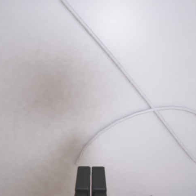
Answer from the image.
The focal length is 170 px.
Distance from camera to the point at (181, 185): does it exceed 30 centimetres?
nope
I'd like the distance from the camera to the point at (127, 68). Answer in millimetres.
183
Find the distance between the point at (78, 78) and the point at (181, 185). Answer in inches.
8
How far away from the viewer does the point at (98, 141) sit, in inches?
8
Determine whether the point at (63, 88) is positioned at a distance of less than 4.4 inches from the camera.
nope
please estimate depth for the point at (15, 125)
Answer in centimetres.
20
